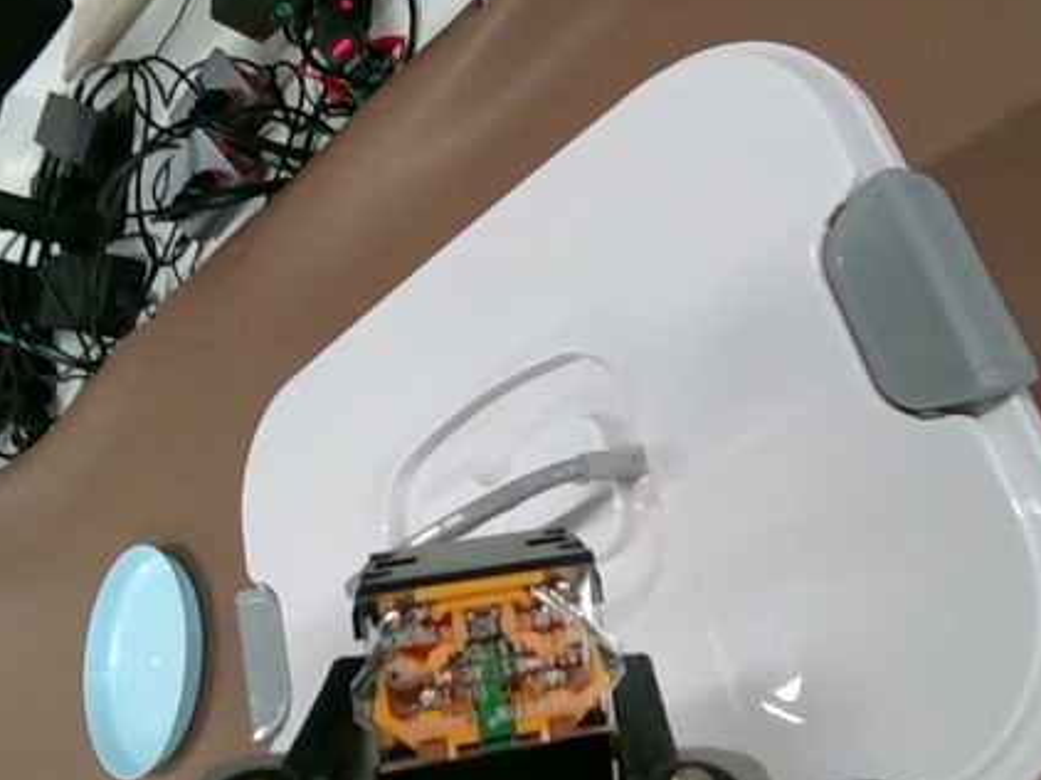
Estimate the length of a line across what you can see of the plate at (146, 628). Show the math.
Physical size ≈ 18.3 cm
Edge pixels: (144, 546), (144, 776)
Size in the image = 776 - 546 = 230 px
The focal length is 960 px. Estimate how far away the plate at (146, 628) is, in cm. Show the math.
Distance = focal length * physical size / size in the image = 960 * 18.3 / 230 = 76.4 cm
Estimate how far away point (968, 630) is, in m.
0.221
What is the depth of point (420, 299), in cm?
38.2
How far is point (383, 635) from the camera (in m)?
0.138
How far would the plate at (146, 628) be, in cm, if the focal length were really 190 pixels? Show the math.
Distance = focal length * physical size / size in the image = 190 * 18.3 / 230 = 15.1 cm
